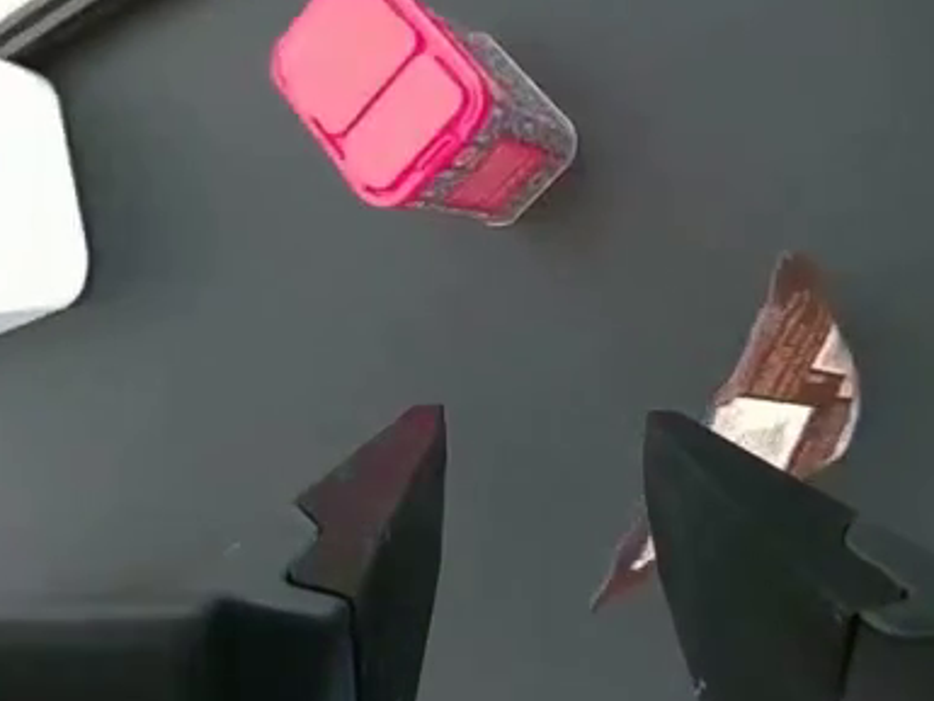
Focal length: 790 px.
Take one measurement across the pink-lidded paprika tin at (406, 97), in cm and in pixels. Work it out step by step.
Real size ~ 9.8 cm
Endpoints: (309, 1), (520, 211)
Apparent size = sqrt((520 - 309)**2 + (211 - 1)**2) = 298 px
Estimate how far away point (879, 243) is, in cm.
23.9
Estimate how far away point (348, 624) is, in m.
0.057
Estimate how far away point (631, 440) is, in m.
0.274
